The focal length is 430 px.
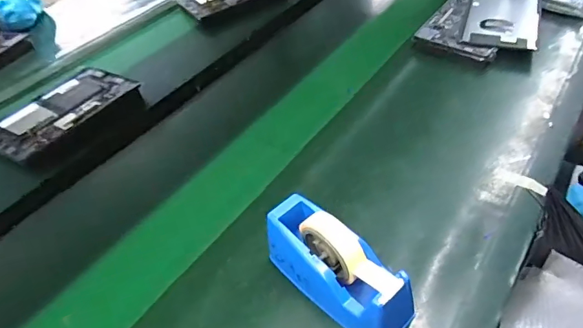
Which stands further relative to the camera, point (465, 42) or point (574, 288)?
point (465, 42)

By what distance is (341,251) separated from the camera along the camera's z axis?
1.562 ft

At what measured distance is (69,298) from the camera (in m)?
0.611

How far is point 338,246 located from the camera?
0.478 m

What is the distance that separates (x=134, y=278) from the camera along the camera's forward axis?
0.615m

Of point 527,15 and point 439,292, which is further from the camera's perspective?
point 527,15

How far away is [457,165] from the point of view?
683 millimetres

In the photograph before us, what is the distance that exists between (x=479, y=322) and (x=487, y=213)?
17.9 centimetres

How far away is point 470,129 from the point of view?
74.6 centimetres

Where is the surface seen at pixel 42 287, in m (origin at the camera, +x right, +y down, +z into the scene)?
(-0.421, 0.218, 0.827)

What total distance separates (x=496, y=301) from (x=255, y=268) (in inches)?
12.64

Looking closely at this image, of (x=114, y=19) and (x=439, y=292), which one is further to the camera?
(x=114, y=19)

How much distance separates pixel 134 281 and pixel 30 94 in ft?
1.848

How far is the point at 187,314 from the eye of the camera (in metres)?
0.567

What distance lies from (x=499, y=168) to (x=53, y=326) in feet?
2.197

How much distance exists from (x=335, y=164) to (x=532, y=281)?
0.434 metres

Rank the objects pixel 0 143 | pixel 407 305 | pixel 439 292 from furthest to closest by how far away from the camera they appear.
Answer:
pixel 0 143
pixel 439 292
pixel 407 305

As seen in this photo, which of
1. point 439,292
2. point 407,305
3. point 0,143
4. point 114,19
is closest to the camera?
point 407,305

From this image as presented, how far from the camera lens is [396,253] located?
594 mm

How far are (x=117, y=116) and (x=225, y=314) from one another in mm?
492

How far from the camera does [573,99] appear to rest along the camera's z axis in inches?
29.16

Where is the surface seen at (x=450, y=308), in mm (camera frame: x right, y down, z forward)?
(198, 180, 503)

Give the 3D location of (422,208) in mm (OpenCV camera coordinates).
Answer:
(201, 68, 633)
